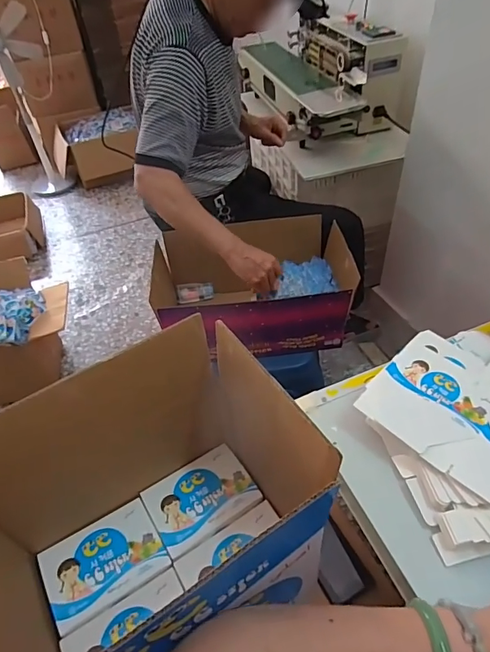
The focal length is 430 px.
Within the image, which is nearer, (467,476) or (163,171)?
(467,476)

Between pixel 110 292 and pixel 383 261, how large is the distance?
117.9cm

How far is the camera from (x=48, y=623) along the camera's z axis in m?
0.474

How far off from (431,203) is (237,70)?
107.1 cm

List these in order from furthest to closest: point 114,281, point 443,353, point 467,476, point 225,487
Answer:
point 114,281 → point 443,353 → point 225,487 → point 467,476

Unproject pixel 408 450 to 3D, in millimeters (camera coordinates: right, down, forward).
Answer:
(214, 164, 559)

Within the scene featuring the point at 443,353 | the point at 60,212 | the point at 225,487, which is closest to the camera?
the point at 225,487

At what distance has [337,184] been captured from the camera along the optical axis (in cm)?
150.4

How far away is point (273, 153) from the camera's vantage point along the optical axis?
1.524 m

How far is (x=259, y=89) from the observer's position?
5.336ft

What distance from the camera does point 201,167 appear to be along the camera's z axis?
1.078 meters

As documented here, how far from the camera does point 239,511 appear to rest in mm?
575

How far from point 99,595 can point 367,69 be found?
1403 mm

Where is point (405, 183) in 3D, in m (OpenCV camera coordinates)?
(0.480, -0.428, 1.293)

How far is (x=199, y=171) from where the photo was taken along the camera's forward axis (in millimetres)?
1084

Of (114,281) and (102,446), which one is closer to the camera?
(102,446)

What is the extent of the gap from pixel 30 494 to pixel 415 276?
125.6 cm

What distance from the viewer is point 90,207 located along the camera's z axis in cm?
249.5

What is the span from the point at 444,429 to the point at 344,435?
0.130m

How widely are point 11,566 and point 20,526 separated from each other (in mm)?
41

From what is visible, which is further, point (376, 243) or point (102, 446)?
point (376, 243)

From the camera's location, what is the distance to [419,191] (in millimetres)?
1256

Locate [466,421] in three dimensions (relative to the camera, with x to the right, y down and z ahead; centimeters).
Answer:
(28.9, 12.5, 55.9)
